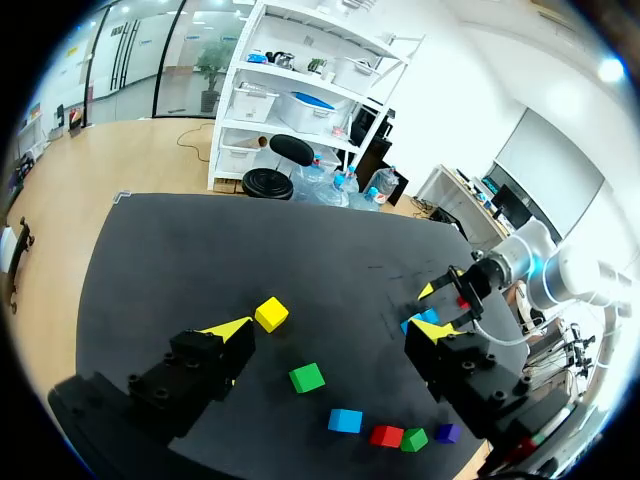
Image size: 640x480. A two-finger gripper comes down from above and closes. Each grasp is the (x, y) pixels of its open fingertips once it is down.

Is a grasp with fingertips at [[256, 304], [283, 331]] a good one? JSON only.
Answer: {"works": true}

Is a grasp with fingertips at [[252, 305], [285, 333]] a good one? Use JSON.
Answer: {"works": true}

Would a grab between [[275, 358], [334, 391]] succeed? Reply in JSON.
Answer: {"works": true}

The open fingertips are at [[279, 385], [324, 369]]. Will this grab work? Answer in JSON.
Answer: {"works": true}

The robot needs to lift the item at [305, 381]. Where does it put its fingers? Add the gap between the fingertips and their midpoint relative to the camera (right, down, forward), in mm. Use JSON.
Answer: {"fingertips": [[284, 386], [321, 372]], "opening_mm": 53, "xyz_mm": [-32, 168, 222]}

